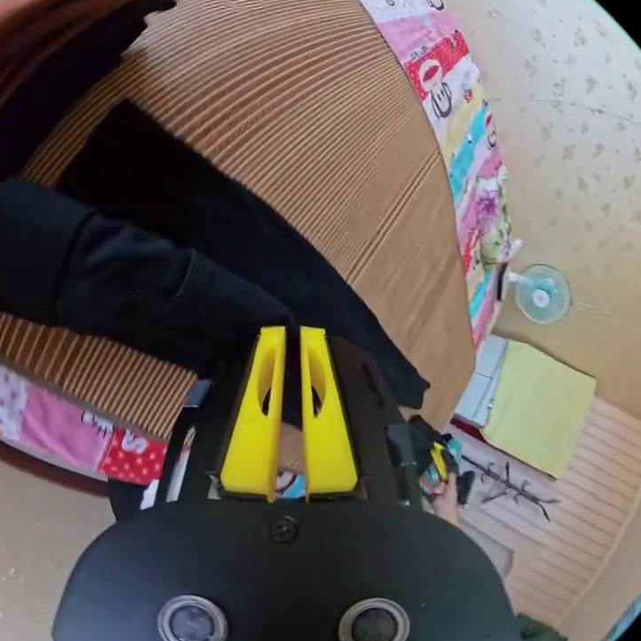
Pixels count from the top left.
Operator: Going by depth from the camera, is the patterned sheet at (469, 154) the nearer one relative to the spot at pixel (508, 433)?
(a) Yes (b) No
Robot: a
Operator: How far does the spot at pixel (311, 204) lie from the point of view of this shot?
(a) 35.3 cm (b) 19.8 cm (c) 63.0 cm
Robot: a
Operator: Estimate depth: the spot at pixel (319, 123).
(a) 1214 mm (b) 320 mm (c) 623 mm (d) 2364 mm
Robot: b
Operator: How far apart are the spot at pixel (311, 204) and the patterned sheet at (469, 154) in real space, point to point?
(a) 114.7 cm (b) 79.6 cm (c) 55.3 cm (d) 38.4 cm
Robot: b
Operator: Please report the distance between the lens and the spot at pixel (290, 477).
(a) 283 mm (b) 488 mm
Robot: b
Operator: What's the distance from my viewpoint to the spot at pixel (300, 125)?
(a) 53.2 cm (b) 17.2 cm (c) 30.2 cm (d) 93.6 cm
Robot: c
